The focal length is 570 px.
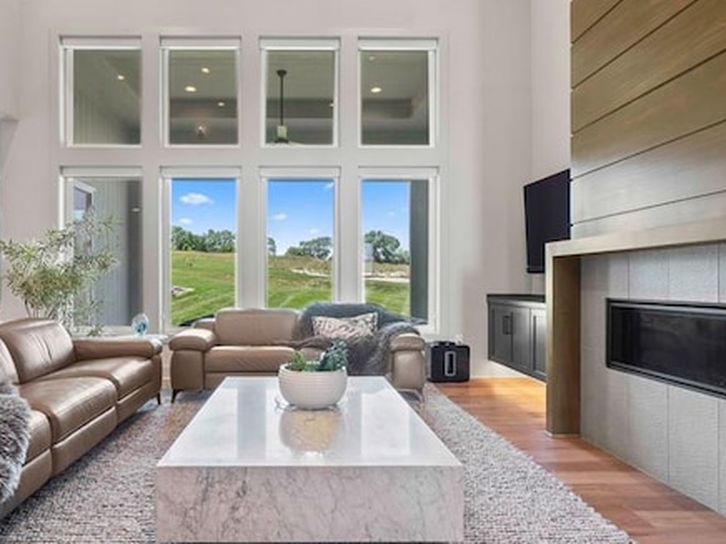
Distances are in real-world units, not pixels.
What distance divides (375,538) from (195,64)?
5.42 m

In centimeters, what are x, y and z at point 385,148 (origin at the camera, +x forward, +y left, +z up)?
(610, -22, 132)

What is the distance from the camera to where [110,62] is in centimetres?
591

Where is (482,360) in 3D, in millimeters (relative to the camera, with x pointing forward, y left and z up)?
(6144, -1230, -927)

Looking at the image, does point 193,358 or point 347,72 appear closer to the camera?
point 193,358

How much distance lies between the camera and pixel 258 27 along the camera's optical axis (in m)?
5.88

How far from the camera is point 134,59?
19.4 feet

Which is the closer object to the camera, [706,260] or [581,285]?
[706,260]

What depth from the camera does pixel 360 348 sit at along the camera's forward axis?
4.84 m

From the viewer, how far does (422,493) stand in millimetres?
2056

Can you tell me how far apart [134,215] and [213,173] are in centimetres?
99

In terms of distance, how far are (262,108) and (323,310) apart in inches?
91.2

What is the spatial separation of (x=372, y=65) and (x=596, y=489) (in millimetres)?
4780

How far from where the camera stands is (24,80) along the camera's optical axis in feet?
18.3

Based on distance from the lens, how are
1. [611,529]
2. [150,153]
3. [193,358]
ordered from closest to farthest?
1. [611,529]
2. [193,358]
3. [150,153]

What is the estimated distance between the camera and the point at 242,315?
5.29 m

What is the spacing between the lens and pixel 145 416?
13.4 ft

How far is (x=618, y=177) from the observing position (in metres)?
3.38

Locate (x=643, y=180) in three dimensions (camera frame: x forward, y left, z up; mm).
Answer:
(3126, -1453, 482)

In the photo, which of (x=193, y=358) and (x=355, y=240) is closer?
(x=193, y=358)

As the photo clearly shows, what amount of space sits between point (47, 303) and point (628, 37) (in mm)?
4914

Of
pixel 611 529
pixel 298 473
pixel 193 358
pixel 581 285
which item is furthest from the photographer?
pixel 193 358

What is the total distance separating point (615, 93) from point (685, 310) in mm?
1283
